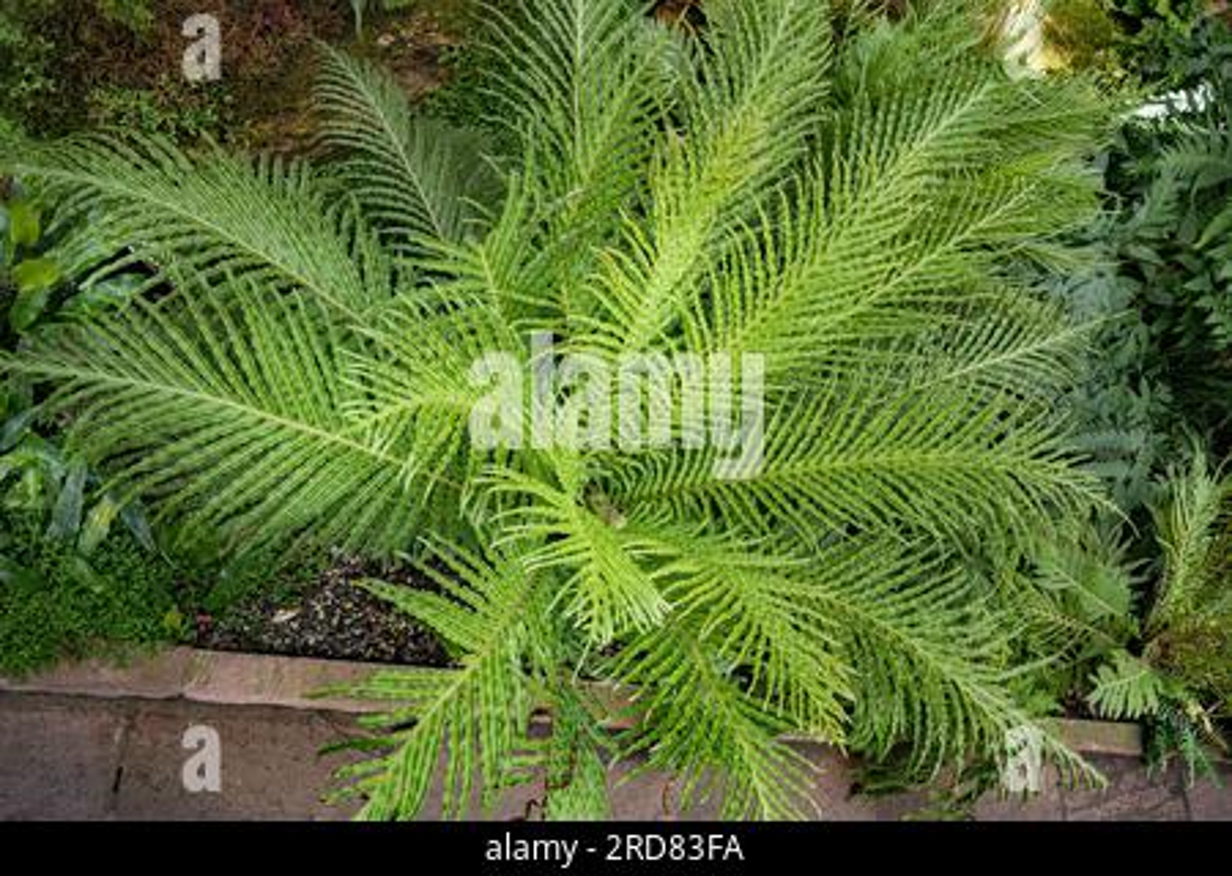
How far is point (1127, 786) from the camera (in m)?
2.52
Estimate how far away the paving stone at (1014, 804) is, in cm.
245.1
